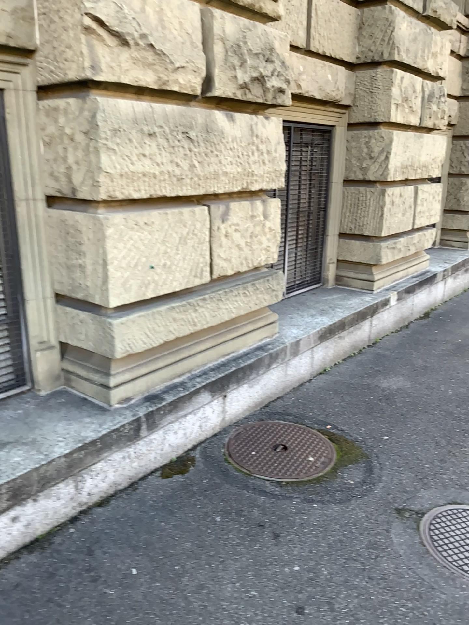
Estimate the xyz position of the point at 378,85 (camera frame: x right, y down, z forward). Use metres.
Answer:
(1.32, -2.01, 4.75)

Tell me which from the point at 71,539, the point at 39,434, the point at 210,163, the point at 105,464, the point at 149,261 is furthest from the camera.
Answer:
the point at 210,163

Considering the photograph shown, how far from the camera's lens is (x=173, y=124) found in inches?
103

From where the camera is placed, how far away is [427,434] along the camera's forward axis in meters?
3.23

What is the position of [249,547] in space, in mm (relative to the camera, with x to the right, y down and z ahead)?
(67, 1040, 2242)

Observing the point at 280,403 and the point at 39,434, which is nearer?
the point at 39,434

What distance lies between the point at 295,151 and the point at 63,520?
12.1ft

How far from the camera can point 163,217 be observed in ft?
8.91

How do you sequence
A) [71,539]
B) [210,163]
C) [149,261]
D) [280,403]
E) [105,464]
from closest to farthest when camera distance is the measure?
[71,539]
[105,464]
[149,261]
[210,163]
[280,403]

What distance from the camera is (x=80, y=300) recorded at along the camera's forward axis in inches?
102

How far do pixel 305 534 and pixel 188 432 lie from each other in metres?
0.97

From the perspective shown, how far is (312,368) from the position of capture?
13.4 feet

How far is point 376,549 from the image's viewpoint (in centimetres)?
227

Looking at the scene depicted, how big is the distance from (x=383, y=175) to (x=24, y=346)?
12.1ft

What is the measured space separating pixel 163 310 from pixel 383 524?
1.53 meters

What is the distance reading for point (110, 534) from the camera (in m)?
2.26

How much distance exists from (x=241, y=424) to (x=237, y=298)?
0.81 m

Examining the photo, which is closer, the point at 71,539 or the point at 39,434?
the point at 71,539

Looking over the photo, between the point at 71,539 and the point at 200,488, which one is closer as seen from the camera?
the point at 71,539

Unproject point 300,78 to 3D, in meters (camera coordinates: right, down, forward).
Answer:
(0.54, -1.83, 4.18)

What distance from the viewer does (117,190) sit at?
8.07 ft

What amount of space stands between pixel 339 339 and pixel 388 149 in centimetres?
191

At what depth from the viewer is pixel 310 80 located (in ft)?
14.0
